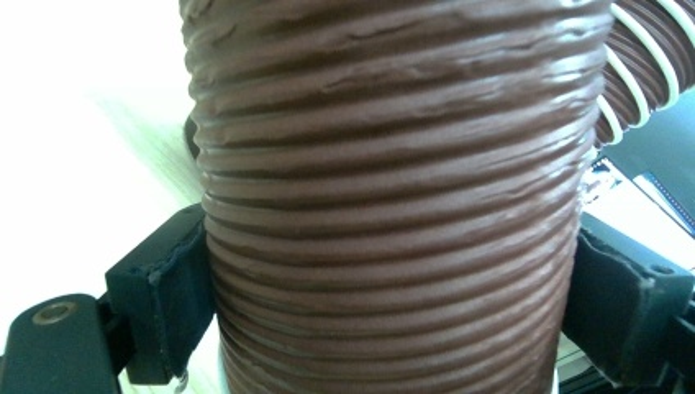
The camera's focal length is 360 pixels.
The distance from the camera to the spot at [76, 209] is 0.145 meters.
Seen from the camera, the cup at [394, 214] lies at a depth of 0.048 meters.
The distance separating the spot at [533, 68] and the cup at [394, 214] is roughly 0.027 meters.
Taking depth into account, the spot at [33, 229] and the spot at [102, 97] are 0.098 meters apart.
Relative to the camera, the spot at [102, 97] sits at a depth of 0.197 meters.
